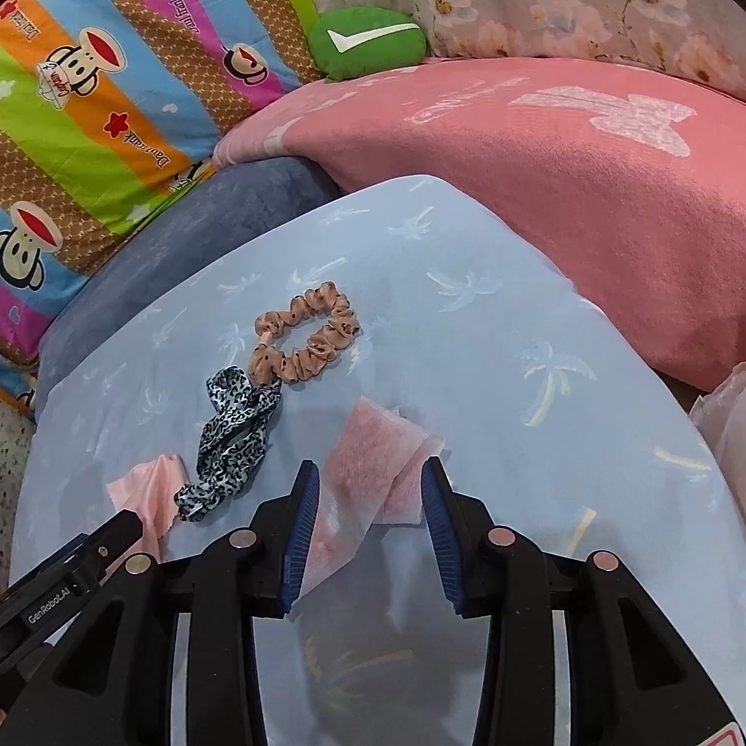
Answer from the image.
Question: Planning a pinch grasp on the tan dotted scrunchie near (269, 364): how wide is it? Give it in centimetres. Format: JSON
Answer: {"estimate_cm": 7.3}

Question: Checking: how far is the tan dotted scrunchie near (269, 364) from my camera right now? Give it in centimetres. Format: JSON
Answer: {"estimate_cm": 20.7}

